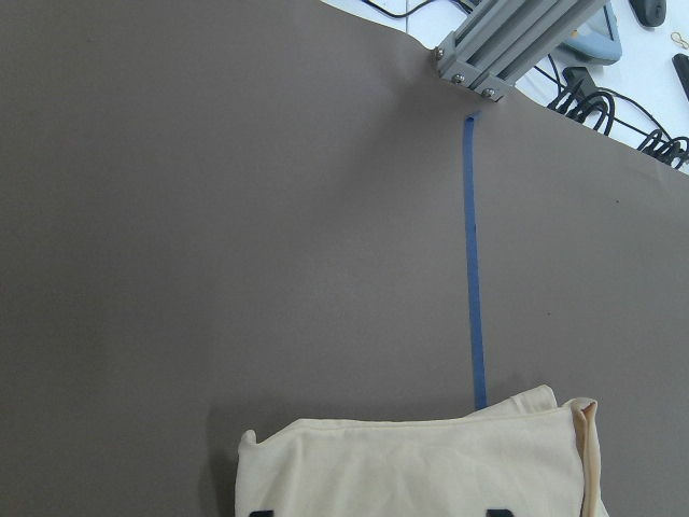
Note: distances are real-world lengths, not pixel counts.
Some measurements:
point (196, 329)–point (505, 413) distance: 20.8 centimetres
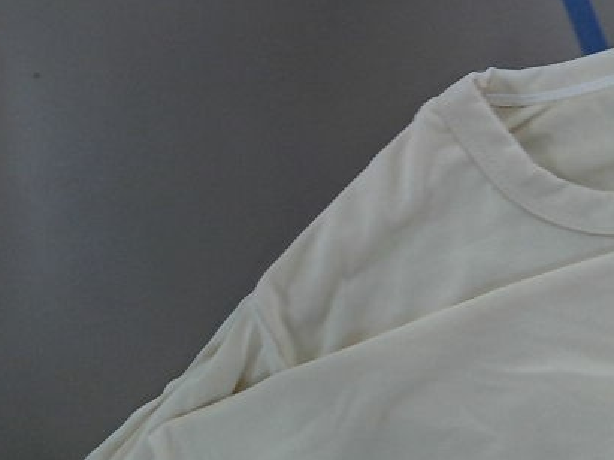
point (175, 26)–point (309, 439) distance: 22.0 centimetres
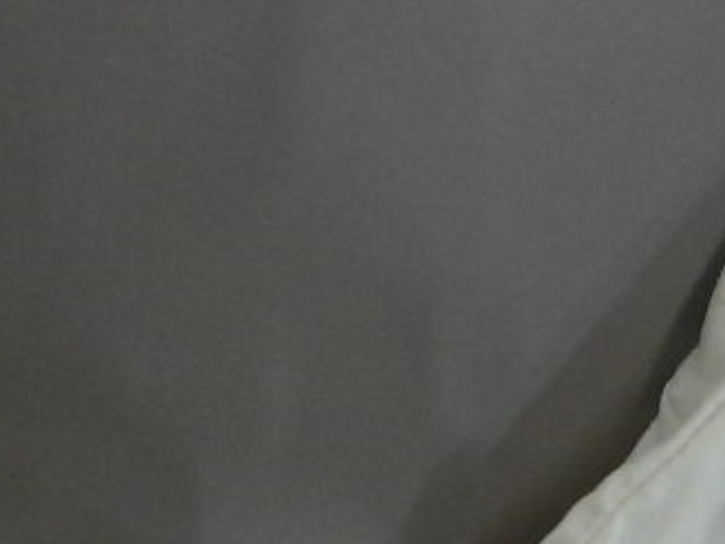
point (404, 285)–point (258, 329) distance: 2.7 centimetres
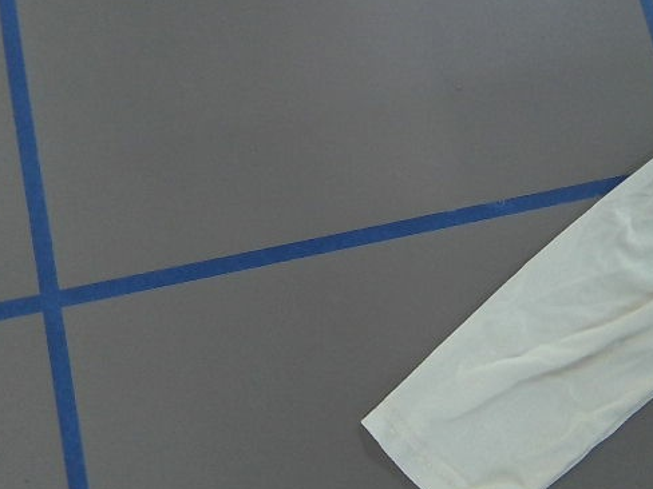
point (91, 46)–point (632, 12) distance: 34.4 centimetres
